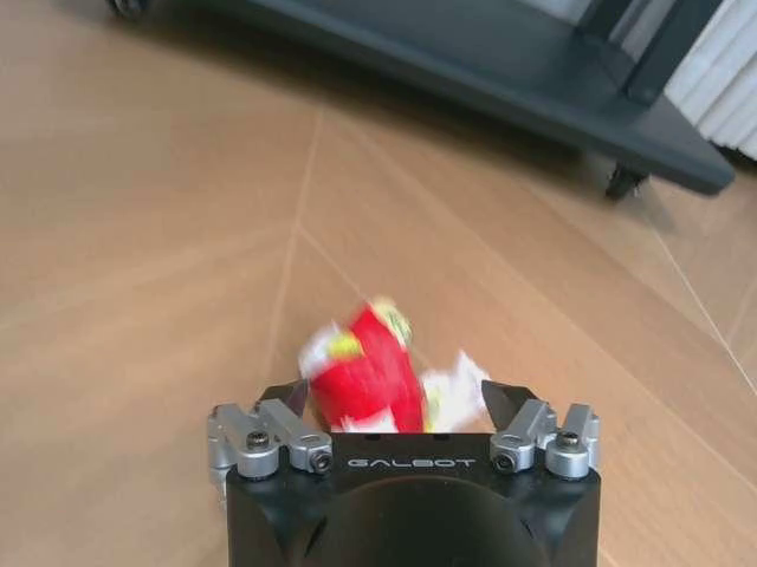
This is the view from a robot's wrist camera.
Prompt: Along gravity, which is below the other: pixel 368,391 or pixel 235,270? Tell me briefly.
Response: Pixel 235,270 is lower.

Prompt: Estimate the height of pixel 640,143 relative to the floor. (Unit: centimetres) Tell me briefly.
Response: It's 8 cm up.

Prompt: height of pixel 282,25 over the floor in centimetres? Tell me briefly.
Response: Its height is 6 cm.

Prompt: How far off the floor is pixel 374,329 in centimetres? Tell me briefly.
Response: Its height is 6 cm.

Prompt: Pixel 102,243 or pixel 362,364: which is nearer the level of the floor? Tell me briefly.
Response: It's pixel 102,243.

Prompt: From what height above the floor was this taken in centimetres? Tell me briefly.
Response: The camera is at 21 cm.

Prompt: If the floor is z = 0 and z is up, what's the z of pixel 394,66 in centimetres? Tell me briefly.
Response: Its height is 7 cm.

